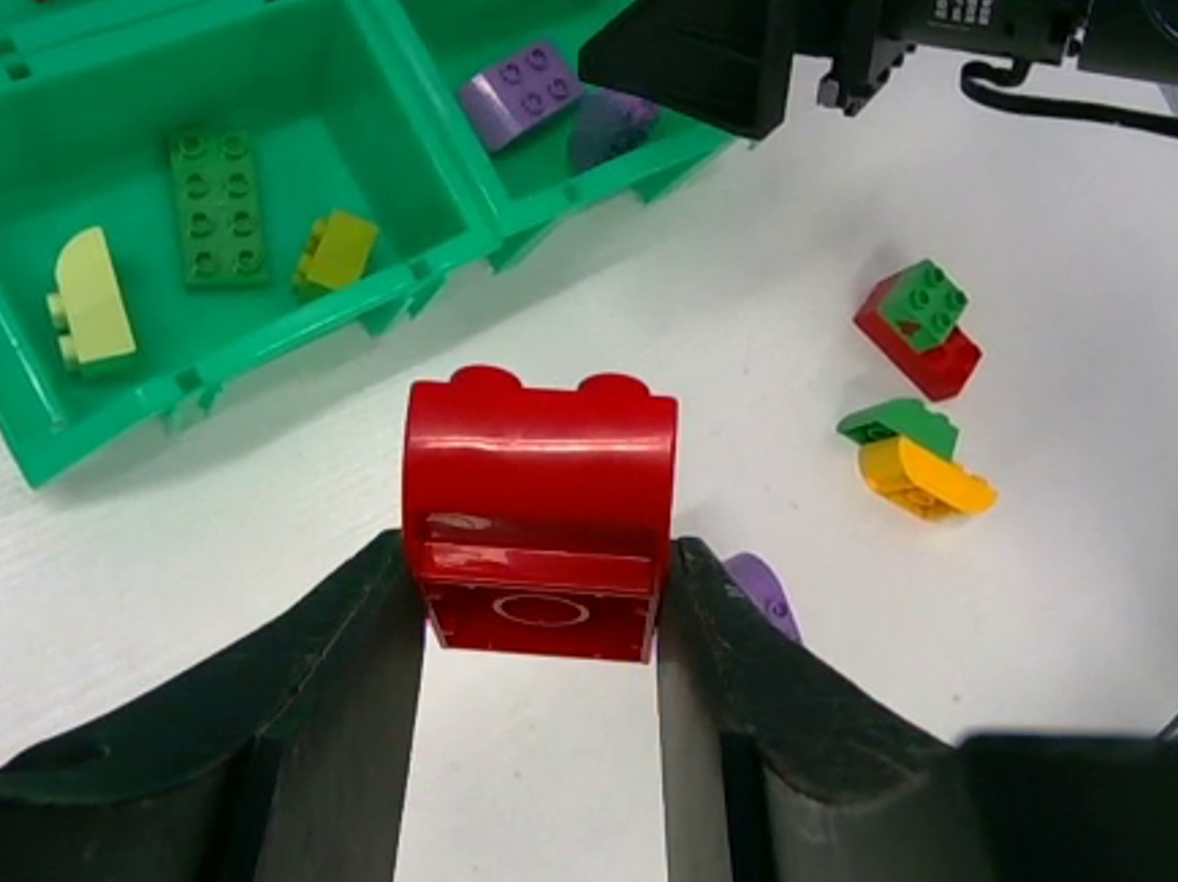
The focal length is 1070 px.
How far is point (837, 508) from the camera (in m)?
0.52
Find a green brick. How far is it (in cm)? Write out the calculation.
Location: (213, 161)
Edges: (210, 132), (227, 285)
Span in the image = √((227 - 210)² + (285 - 132)²) = 154 px
Actual span ≈ 6.4 cm
Distance = focal length · actual span / span in the image = 1070 · 6.4 / 154 = 44.5 cm
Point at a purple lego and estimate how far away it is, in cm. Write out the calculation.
Location: (525, 88)
Edges: (502, 63), (539, 126)
Span in the image = √((539 - 502)² + (126 - 63)²) = 73 px
Actual span ≈ 3.2 cm
Distance = focal length · actual span / span in the image = 1070 · 3.2 / 73 = 46.9 cm
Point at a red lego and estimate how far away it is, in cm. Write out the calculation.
Location: (538, 489)
Edges: (403, 502), (669, 521)
Span in the image = √((669 - 403)² + (521 - 502)²) = 267 px
Actual span ≈ 3.1 cm
Distance = focal length · actual span / span in the image = 1070 · 3.1 / 267 = 12.4 cm
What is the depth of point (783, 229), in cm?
54.0
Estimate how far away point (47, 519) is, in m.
0.39
